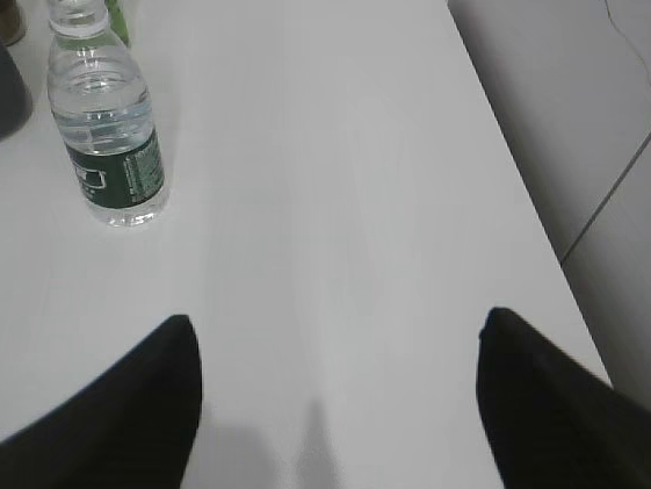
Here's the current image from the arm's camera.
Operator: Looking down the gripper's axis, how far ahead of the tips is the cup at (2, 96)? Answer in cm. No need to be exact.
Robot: about 35 centimetres
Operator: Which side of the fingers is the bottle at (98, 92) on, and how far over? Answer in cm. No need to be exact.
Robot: 14 centimetres to the left
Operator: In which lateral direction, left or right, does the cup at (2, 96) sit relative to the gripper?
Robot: left
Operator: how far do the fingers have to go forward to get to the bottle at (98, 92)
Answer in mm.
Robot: about 243 millimetres
